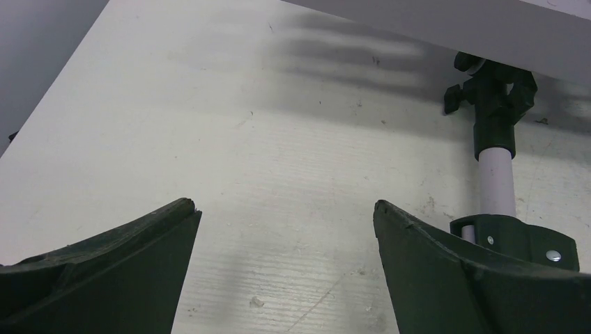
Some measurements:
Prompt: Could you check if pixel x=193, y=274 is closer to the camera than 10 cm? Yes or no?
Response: no

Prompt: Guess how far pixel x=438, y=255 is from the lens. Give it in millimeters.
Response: 81 mm

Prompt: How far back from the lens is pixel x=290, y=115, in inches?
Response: 10.4 in

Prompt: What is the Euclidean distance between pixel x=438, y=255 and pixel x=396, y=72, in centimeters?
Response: 24.7 cm

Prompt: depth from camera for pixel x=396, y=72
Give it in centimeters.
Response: 29.0 cm

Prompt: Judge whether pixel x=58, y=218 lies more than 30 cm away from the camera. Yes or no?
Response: no

